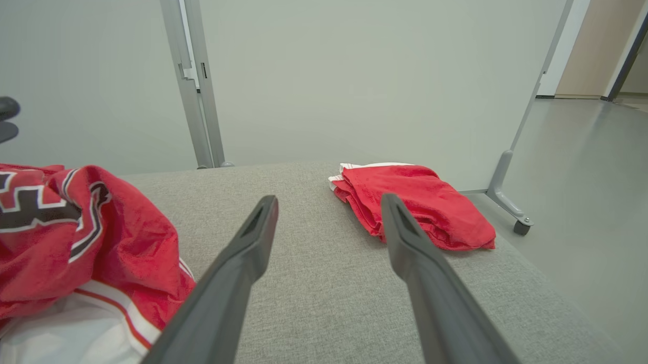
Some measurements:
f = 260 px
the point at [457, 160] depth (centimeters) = 89.5
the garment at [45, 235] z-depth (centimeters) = 16.0
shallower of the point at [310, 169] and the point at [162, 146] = point at [310, 169]
